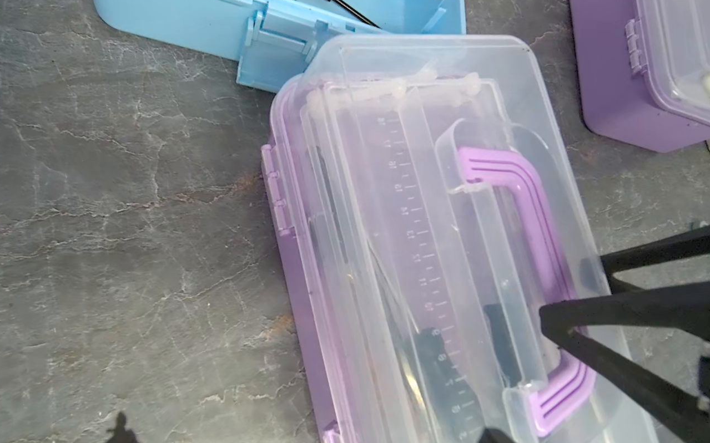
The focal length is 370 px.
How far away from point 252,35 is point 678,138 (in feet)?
1.55

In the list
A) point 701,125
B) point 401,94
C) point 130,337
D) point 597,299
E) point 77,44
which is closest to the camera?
point 597,299

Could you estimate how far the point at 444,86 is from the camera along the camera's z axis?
0.20m

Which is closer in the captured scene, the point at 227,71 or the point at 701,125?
the point at 227,71

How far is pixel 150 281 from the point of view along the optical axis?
0.23 meters

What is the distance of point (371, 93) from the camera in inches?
7.19

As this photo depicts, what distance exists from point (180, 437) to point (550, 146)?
263 mm

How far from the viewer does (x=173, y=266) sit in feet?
0.77

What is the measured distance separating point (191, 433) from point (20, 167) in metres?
0.19

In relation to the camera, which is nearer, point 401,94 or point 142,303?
point 401,94

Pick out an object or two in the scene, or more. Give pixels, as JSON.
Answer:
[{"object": "lid", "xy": [426, 259]}]

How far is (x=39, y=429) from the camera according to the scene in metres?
0.18

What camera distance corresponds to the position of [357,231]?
6.01 inches

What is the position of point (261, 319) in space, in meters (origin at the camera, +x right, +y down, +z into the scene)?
(-0.067, 0.065, 0.253)

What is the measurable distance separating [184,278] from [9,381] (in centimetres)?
10.9

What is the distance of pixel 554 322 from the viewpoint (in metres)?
0.17

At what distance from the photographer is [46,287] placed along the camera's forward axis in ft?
0.65

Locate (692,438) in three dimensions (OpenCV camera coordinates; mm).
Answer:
(118, 73, 150)
